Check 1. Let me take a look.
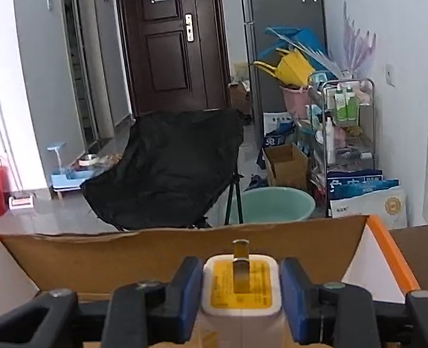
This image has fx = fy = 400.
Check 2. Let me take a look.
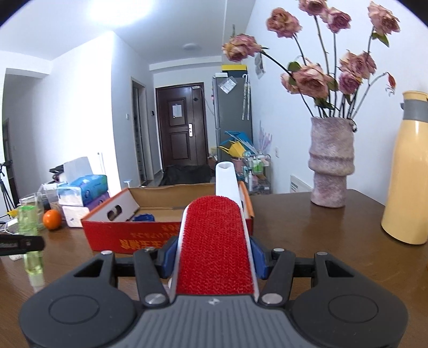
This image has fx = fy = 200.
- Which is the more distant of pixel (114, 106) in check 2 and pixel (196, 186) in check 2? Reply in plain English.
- Pixel (114, 106) in check 2 is farther.
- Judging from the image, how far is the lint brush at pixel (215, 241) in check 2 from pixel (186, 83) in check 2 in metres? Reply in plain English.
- My estimate is 4.83 meters.
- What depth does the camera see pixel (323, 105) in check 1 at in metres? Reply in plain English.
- I'd say 1.73 meters.
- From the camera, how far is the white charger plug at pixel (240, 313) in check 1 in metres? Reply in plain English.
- I'd estimate 0.11 meters.
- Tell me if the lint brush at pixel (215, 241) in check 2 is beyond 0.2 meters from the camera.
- no
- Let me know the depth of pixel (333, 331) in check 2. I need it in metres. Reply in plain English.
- Depth: 0.04 meters.
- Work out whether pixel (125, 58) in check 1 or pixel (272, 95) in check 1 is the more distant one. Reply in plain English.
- Pixel (125, 58) in check 1 is farther.
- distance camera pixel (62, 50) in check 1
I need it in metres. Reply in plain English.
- The depth is 2.97 meters.
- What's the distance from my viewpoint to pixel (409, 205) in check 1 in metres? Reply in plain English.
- Depth: 1.42 meters.
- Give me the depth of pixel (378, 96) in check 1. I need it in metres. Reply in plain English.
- I'd estimate 1.69 meters.
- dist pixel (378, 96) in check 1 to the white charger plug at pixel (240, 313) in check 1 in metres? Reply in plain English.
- Around 1.78 meters.
